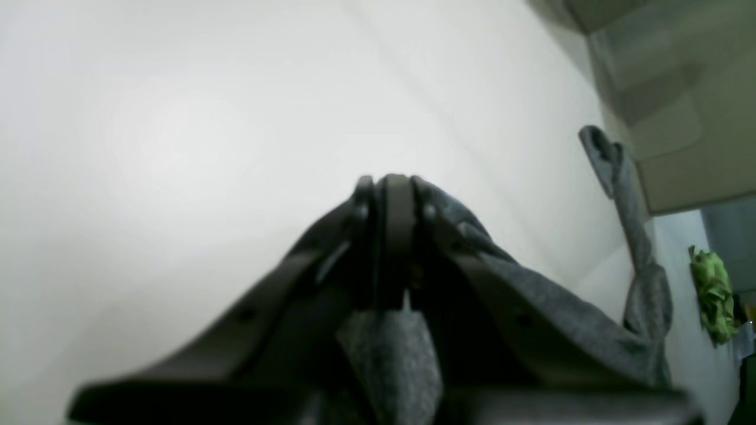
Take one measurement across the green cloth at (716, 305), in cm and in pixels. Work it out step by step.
Physical size: about 19.3 cm
Endpoints: (706, 252), (724, 342)
Size in the image = sqrt((724 - 706)^2 + (342 - 252)^2) = 92 px
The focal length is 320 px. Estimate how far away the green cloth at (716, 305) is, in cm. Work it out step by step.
Distance = focal length * physical size / size in the image = 320 * 19.3 / 92 = 67.1 cm
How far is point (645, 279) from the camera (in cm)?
40.7
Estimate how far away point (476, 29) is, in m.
0.292
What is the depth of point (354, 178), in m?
0.164
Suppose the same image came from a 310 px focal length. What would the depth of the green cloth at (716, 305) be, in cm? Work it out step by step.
Distance = focal length * physical size / size in the image = 310 * 19.3 / 92 = 65.0 cm
